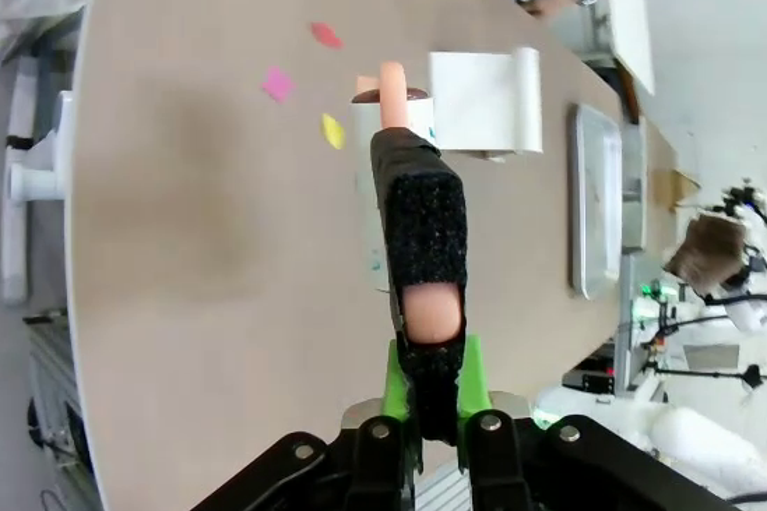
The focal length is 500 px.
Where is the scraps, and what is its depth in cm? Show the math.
Pixel: (333, 131)
Edge pixels: (324, 113), (341, 147)
Size in pixels = sqrt((341 - 324)**2 + (147 - 113)**2) = 38 px
Physical size ~ 3.0 cm
Depth = focal length * physical size / size in pixels = 500 * 3.0 / 38 = 39.5 cm
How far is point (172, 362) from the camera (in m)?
0.277
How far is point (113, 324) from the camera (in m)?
0.245
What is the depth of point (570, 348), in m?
0.908
